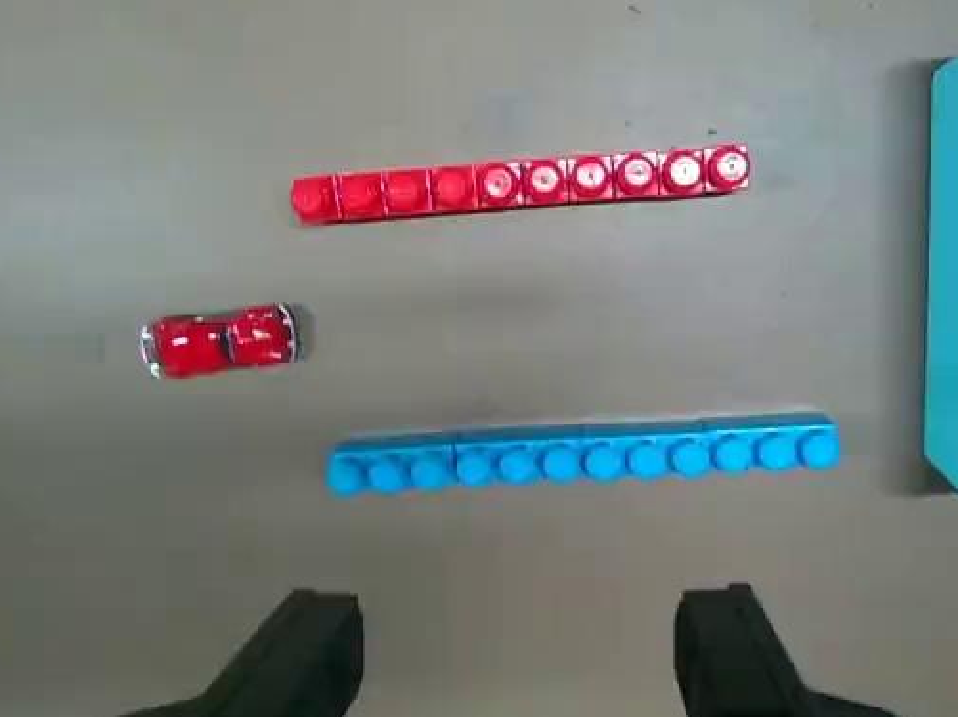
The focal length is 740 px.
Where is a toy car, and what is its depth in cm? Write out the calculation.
Position in the image: (178, 345)
Endpoints: (142, 352), (296, 331)
Apparent size = sqrt((296 - 142)^2 + (352 - 331)^2) = 155 px
True size: about 12.0 cm
Distance from the camera = focal length * true size / apparent size = 740 * 12.0 / 155 = 57.3 cm
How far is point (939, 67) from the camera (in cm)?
52.8
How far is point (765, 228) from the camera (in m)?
0.550
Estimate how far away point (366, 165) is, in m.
0.542
